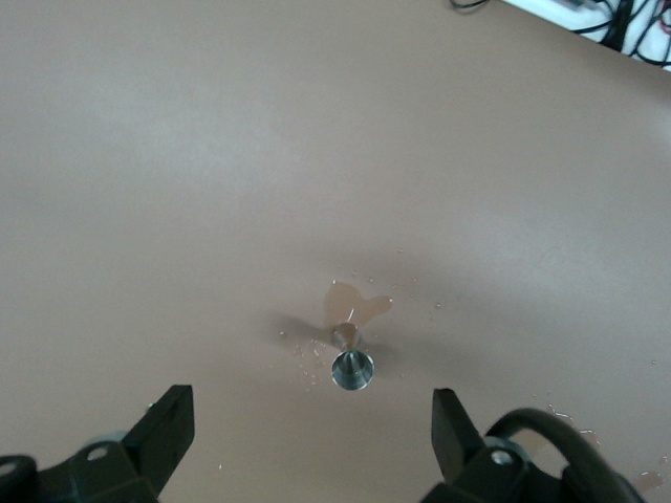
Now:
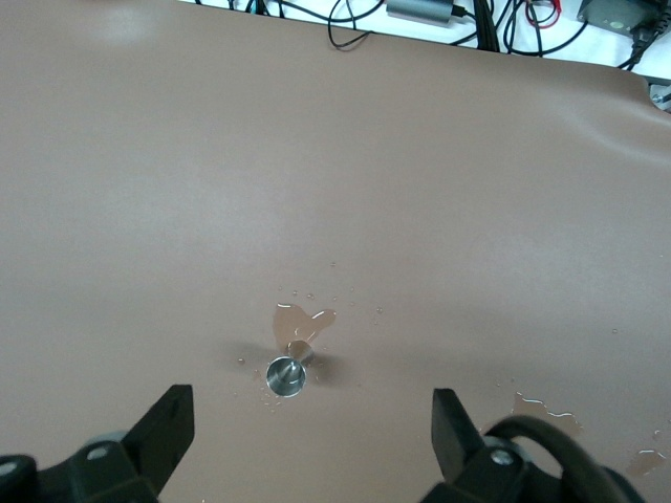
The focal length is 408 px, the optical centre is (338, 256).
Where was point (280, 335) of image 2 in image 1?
[330, 315]
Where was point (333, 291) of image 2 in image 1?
[394, 279]
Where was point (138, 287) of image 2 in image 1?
[180, 238]
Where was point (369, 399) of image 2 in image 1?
[408, 392]
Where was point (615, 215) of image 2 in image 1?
out of view
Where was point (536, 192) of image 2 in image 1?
[618, 213]
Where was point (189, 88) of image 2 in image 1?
[274, 16]
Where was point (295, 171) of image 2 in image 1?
[378, 140]
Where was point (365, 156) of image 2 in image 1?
[457, 140]
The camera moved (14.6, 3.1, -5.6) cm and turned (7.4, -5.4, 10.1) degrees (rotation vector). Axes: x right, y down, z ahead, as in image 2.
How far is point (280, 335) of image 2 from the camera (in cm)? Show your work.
Match in image 1: (330, 315)
Lens distortion: small
Corrected for the turn = (330, 315) rotated by (-7.4, 5.4, -10.1) degrees = (384, 367)
Disparity in x = 384 - 280 = 104 px
Pixels from centre = 384 - 338 = 46 px
Depth = (focal length × move right - pixels from centre × move ahead) / disparity = (408 × 14.6 - 46 × (-5.6)) / 104 = (5956.8 - (-257.6)) / 104 = 6214.4 / 104 = 59.8 cm
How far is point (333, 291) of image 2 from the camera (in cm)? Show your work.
Match in image 1: (394, 279)
Lens distortion: small
Corrected for the turn = (394, 279) rotated by (-7.4, 5.4, -10.1) degrees = (443, 319)
Disparity in x = 443 - 333 = 110 px
Pixels from centre = 443 - 338 = 105 px
Depth = (focal length × move right - pixels from centre × move ahead) / disparity = (408 × 14.6 - 105 × (-5.6)) / 110 = (5956.8 - (-588)) / 110 = 6544.8 / 110 = 59.5 cm
